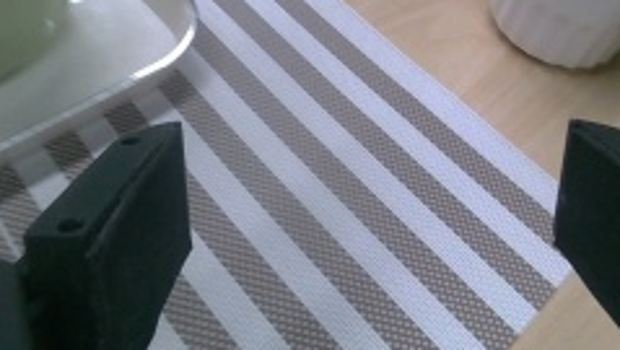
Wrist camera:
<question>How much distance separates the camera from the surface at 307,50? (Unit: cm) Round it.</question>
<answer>About 23 centimeters.</answer>
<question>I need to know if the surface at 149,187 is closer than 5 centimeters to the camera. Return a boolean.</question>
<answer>false</answer>
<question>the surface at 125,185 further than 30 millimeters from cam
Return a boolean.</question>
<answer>true</answer>
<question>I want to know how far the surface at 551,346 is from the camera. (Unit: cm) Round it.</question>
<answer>About 18 centimeters.</answer>
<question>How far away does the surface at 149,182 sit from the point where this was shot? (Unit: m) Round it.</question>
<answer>I'd estimate 0.08 meters.</answer>
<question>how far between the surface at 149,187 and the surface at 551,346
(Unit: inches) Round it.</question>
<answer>Around 6 inches.</answer>
